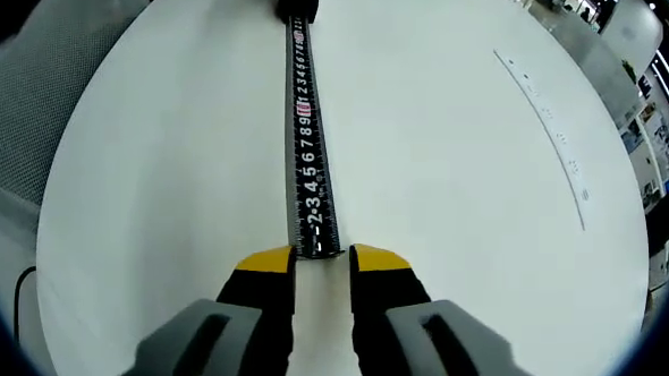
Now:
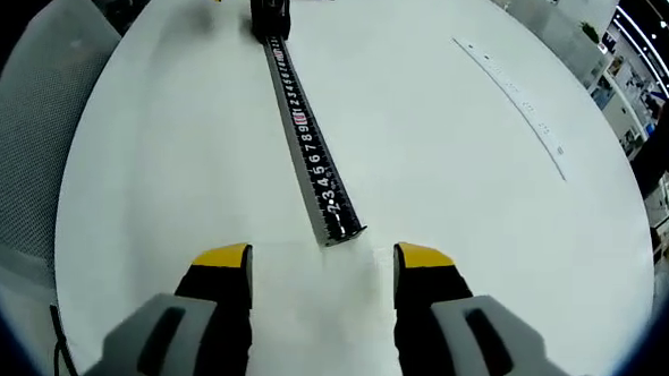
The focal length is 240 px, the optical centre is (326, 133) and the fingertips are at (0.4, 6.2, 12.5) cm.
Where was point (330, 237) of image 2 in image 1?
[301, 253]
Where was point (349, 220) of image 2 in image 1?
[328, 237]
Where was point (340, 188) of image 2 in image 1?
[328, 197]
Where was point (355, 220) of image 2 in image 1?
[335, 238]
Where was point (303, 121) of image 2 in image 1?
[306, 112]
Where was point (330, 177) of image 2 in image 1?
[320, 182]
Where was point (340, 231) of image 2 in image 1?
[315, 248]
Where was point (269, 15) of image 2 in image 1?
out of view
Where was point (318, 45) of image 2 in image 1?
[346, 33]
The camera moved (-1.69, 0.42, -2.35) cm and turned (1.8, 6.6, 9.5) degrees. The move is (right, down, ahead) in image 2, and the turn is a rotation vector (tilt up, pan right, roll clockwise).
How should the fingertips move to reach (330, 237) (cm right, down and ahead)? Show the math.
Same point in image 1: (301, 253)
Lens distortion: small
Without the rotation = (301, 253) rotated by (-1.8, -6.6, -9.5) degrees = (294, 269)
Parallax in x = 294 − 330 = -36 px
Pixels from centre = 294 − 326 = -32 px
Depth = (focal length × move right − pixels from centre × move ahead) ÷ parallax = (240 × (-1.69) − (-32) × (-2.35)) ÷ (-36) = (-405.6 − 75.2) ÷ (-36) = -480.8 ÷ (-36) = 13.4 cm
Right of the camera ≈ 0.3 cm
Down from the camera ≈ 6.2 cm
From the fingertips = (right, down, depth) − fingertips = (0.3, 6.2, 13.4) − (0.4, 6.2, 12.5) = (-0.1, 0.0, 0.9) cm
Between the fingers? maybe
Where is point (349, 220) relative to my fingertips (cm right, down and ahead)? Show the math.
Same point in image 1: (328, 237)
Lens distortion: small
Without the rotation = (328, 237) rotated by (-1.8, -6.6, -9.5) degrees = (318, 247)
Parallax in x = 318 − 349 = -31 px
Pixels from centre = 318 − 326 = -8 px
Depth = (focal length × move right − pixels from centre × move ahead) ÷ parallax = (240 × (-1.69) − (-8) × (-2.35)) ÷ (-31) = (-405.6 − 18.8) ÷ (-31) = -424.4 ÷ (-31) = 13.7 cm
Right of the camera ≈ 1.4 cm
Down from the camera ≈ 5.2 cm
From the fingertips = (right, down, depth) − fingertips = (1.4, 5.2, 13.7) − (0.4, 6.2, 12.5) = (1.0, -1.0, 1.2) cm
Between the fingers? maybe
